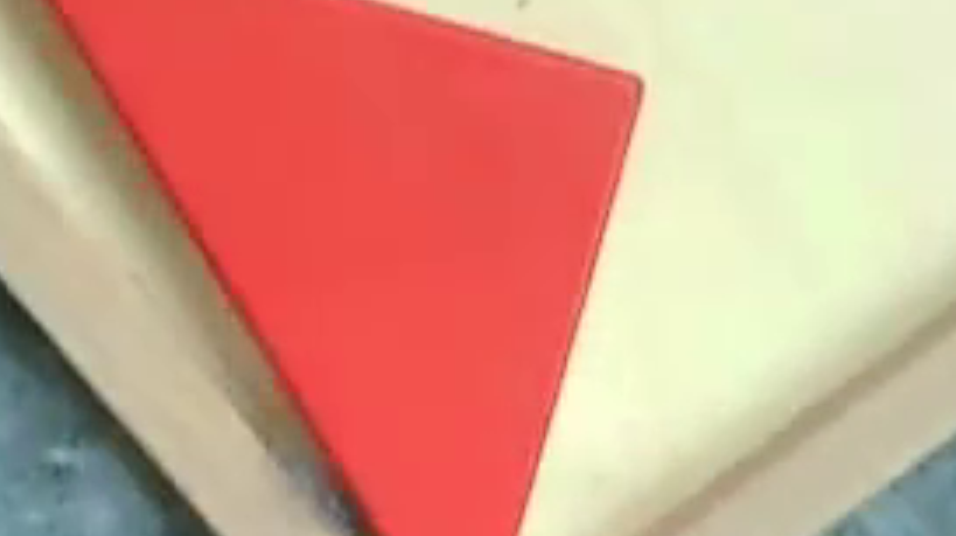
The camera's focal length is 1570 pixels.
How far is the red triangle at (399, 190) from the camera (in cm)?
15.8
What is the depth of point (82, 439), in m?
0.17
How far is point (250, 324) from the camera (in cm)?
16.2
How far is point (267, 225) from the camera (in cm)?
16.0
